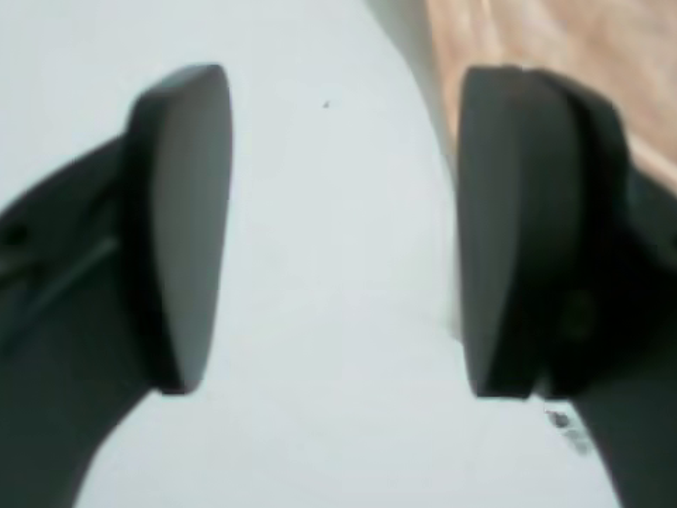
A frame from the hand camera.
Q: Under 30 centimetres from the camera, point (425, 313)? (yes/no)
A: yes
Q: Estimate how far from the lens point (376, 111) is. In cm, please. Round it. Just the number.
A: 24
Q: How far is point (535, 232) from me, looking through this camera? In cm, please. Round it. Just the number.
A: 9
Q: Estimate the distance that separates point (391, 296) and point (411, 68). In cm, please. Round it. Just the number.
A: 7
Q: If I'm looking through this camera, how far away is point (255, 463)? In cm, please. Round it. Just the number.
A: 23
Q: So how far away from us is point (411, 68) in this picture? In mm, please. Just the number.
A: 242
